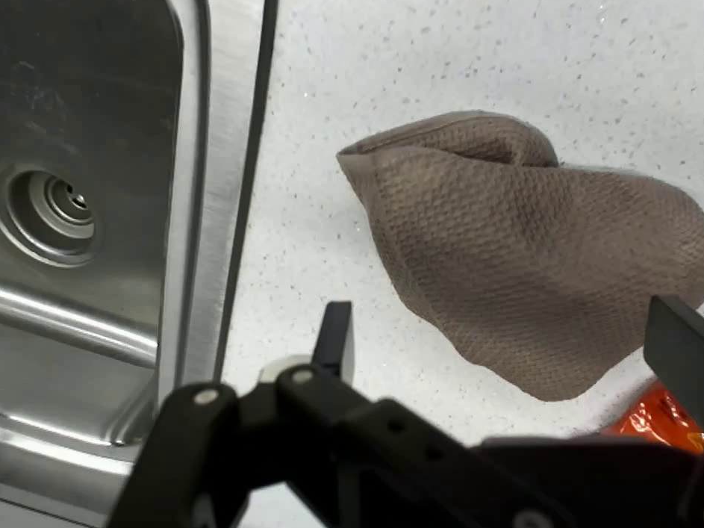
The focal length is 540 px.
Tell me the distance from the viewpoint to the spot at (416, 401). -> about 0.406 metres
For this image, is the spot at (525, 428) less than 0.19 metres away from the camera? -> no
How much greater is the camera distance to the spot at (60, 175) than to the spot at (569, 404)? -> about 0.081 metres
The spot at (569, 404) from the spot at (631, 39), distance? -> about 0.246 metres
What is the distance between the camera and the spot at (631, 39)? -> about 0.251 metres
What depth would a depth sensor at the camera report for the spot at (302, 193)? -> about 0.333 metres
